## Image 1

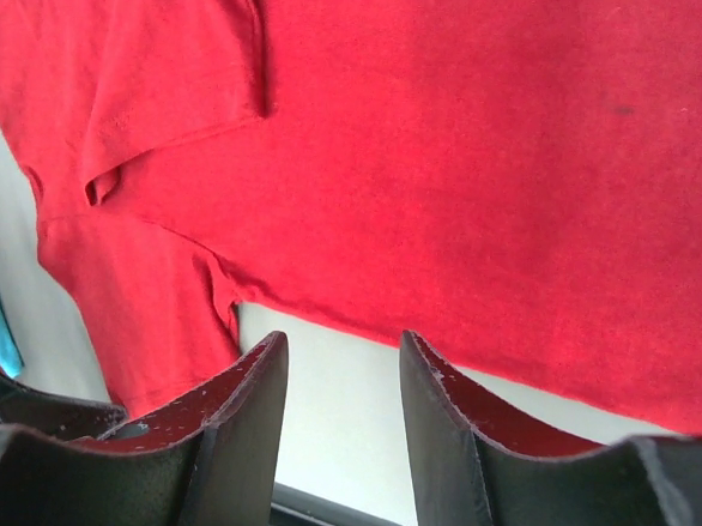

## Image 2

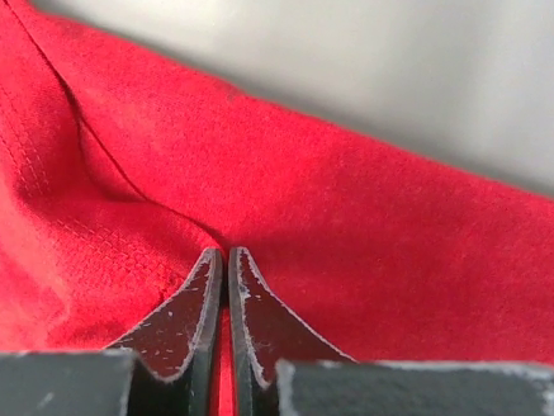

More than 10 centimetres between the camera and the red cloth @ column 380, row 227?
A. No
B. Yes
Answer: B. Yes
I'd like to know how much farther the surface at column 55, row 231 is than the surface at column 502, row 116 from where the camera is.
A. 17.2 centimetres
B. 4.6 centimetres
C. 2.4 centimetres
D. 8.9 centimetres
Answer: C. 2.4 centimetres
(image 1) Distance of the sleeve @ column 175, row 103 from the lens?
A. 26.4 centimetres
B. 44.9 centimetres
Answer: A. 26.4 centimetres
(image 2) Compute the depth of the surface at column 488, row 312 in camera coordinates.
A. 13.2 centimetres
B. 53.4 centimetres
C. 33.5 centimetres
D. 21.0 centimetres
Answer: A. 13.2 centimetres
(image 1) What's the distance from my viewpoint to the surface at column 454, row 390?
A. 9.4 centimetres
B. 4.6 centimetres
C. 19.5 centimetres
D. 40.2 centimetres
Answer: A. 9.4 centimetres
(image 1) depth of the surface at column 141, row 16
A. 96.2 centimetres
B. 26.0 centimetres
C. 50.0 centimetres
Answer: B. 26.0 centimetres
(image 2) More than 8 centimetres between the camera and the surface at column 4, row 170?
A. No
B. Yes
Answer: B. Yes
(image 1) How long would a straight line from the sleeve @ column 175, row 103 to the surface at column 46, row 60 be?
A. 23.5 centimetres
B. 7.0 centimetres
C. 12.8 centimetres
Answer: C. 12.8 centimetres
